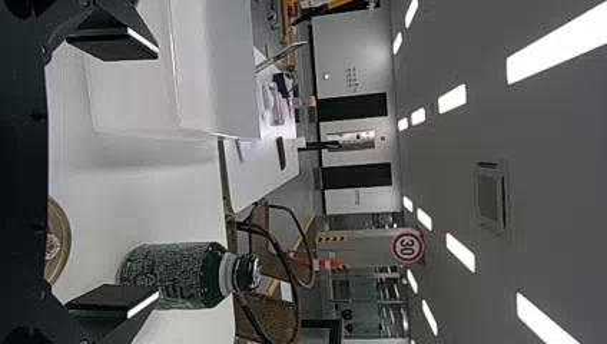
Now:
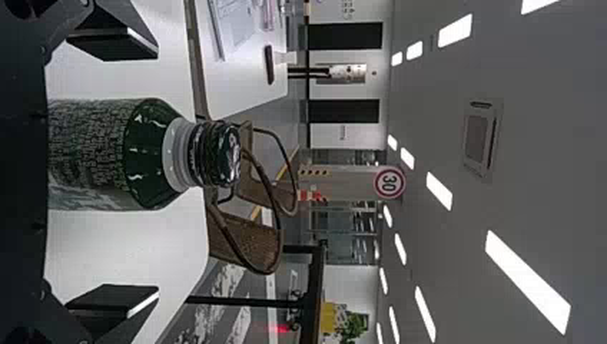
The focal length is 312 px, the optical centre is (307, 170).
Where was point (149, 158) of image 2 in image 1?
[212, 279]
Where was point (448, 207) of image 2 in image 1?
[472, 268]
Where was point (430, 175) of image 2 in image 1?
[449, 236]
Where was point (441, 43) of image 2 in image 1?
[442, 110]
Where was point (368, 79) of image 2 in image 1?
[377, 144]
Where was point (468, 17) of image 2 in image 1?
[462, 87]
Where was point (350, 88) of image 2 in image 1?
[360, 153]
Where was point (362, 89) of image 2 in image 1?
[373, 154]
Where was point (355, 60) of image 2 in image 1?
[364, 128]
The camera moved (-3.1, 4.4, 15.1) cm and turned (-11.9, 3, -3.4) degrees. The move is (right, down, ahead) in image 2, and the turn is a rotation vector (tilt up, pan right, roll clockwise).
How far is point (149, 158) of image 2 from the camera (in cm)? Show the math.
In image 1: (212, 279)
Lens distortion: small
Corrected for the turn = (212, 279) rotated by (11.9, -3, 3.4) degrees = (194, 206)
Parallax in y = 206 − 158 = 48 px
Pixels from centre = 206 − 170 = 36 px
Depth = (focal length × move down − pixels from centre × move ahead) ÷ parallax = (312 × 4.4 − 36 × 15.1) ÷ 48 = (1372.8 − 543.6) ÷ 48 = 829.2 ÷ 48 = 17.3 cm
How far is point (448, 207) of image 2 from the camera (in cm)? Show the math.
In image 1: (472, 268)
Lens distortion: small
Corrected for the turn = (472, 268) rotated by (11.9, -3, 3.4) degrees = (441, 207)
Parallax in x = 441 − 448 = -7 px, too small to triangulate
Depth by eye ≈ 454.8 cm
